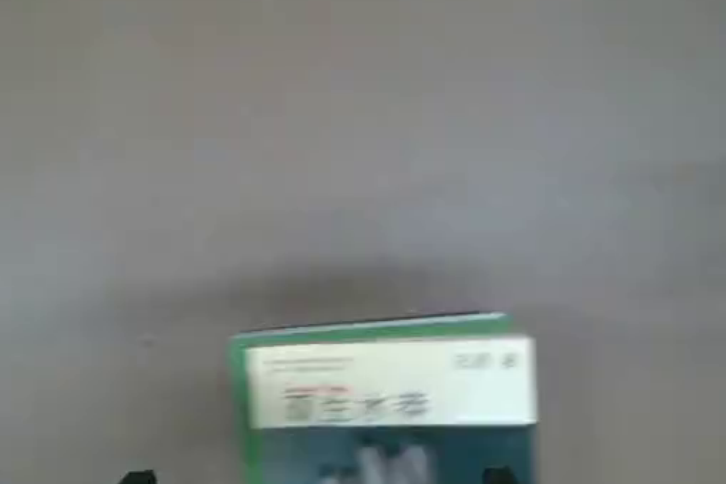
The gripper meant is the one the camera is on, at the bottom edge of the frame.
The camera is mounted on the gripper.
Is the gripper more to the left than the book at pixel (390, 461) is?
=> Yep.
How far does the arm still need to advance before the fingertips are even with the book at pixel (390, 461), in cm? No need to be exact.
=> 17 cm.
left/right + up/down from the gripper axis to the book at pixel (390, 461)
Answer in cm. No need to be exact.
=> Right 3 cm, then down 8 cm.
